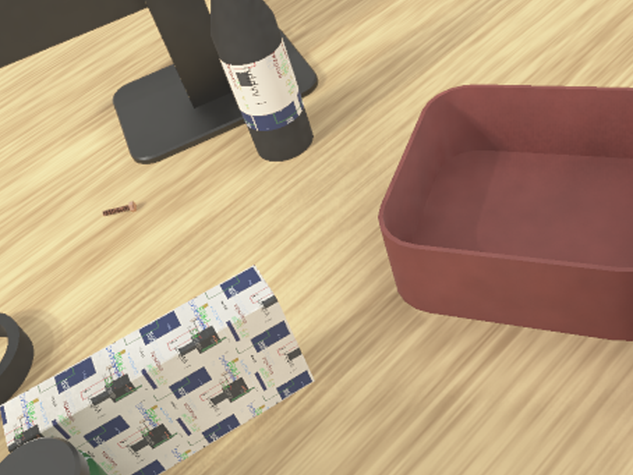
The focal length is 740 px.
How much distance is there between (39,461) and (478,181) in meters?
0.411

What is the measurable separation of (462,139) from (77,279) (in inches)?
14.75

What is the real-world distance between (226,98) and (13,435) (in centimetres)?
46.6

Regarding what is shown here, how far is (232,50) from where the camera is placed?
2.137 ft

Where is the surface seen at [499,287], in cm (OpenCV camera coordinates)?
(12.7, 3.5, 51.2)

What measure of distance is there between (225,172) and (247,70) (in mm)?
124

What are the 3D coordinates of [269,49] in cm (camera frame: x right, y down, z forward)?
(-4.1, -16.7, 65.8)

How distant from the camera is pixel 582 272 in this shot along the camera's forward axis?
47.0cm

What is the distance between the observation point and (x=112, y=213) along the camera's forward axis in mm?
743

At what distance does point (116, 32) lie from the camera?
1028 millimetres

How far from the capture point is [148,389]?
0.476m

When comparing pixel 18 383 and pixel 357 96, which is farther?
pixel 357 96

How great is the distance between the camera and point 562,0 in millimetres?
812

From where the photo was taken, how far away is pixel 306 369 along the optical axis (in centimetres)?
53.7

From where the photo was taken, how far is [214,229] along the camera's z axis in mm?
695
